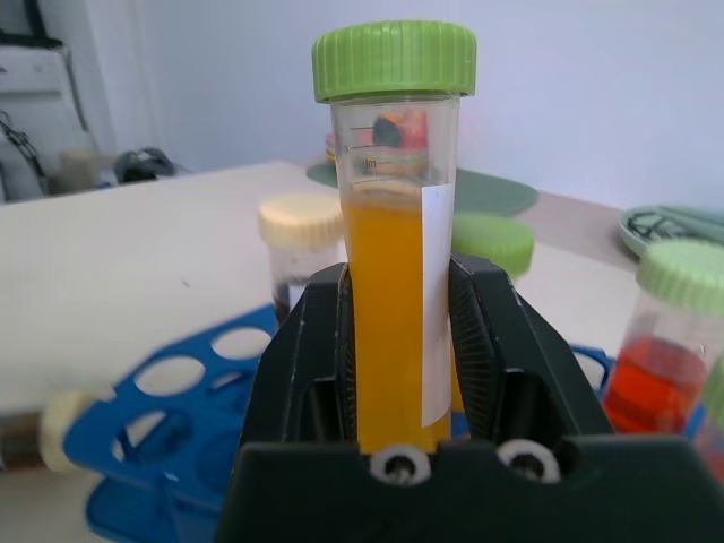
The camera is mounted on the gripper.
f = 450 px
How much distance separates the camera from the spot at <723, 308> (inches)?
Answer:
Around 5.2 inches.
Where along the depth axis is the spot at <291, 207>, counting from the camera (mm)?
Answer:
It's 173 millimeters away.
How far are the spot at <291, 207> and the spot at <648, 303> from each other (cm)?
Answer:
Close to 12.9 centimeters.
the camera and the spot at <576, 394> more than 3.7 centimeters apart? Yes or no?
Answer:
yes
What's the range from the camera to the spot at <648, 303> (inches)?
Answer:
Close to 5.6 inches.
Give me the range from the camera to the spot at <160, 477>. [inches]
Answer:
Looks like 5.3 inches.
